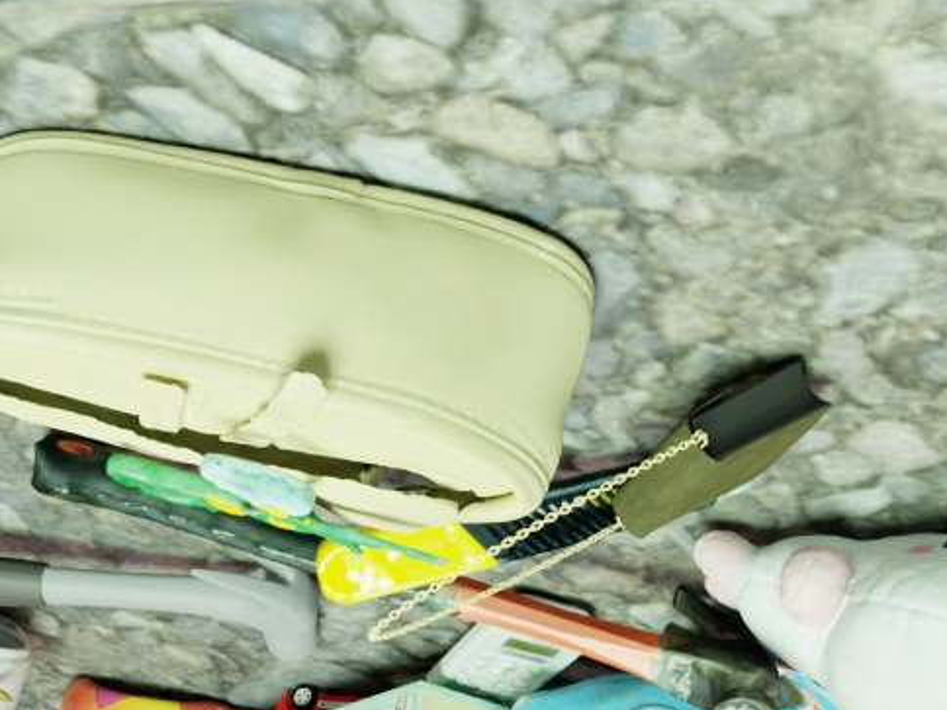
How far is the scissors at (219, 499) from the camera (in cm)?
62.3
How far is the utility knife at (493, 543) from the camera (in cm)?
70.5
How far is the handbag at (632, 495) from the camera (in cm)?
62.0
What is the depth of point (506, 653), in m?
0.887
